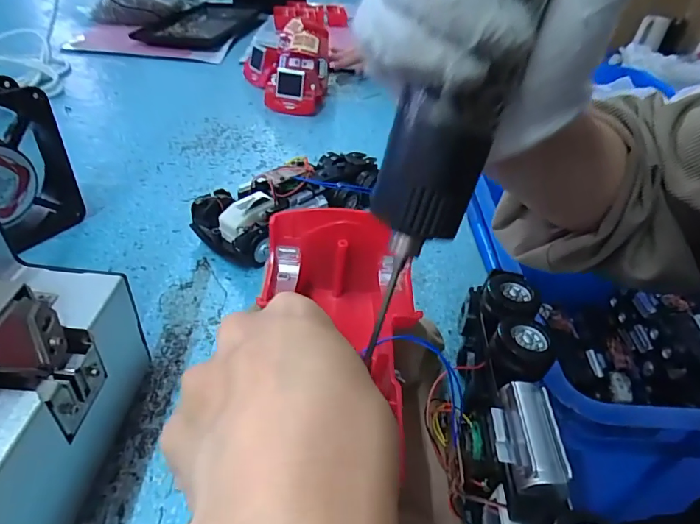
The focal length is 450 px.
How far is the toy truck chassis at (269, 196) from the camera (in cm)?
42.4
